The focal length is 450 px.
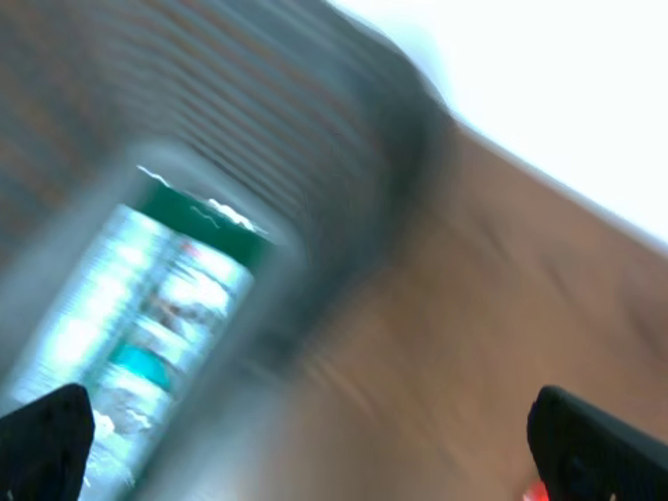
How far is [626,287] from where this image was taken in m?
0.549

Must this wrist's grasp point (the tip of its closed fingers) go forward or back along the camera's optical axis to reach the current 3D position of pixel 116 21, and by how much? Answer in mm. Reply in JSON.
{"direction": "forward", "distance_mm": 221}

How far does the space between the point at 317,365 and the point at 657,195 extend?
1.446 feet

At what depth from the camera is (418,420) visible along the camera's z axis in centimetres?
46.5

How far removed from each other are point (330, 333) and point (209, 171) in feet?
0.686

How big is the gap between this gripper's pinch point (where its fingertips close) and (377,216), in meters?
0.336

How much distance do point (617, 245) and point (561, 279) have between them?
0.299ft

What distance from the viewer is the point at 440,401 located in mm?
475

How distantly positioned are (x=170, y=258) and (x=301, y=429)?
21.2 centimetres

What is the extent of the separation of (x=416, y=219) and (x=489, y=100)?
15.8 centimetres

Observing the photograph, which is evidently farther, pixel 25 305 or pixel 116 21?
pixel 25 305

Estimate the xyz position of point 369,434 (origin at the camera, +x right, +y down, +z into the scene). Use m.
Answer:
(0.034, 0.184, 0.454)

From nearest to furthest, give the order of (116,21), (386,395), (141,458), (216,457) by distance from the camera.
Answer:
1. (116,21)
2. (141,458)
3. (216,457)
4. (386,395)

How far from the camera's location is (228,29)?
0.990 ft

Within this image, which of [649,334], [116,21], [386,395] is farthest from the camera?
[649,334]

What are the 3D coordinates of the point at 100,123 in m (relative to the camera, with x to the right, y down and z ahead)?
(-0.207, -0.113, 0.387)

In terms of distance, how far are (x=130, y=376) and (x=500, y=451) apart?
371mm

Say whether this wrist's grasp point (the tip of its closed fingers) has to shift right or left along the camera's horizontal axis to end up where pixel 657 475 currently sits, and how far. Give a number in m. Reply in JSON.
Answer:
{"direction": "right", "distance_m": 0.050}

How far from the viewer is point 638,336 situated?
53.1cm

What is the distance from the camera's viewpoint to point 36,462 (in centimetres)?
7.6

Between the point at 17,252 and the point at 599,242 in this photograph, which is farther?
the point at 599,242

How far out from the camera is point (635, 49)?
414 mm

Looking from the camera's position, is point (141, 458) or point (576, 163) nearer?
point (141, 458)

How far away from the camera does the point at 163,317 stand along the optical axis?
16.35 inches

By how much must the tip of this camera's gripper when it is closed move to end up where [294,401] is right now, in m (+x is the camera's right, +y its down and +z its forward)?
(-0.034, 0.118, 0.357)

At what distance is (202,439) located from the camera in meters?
0.391

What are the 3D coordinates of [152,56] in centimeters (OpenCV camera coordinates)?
(-14.0, -15.0, 33.9)
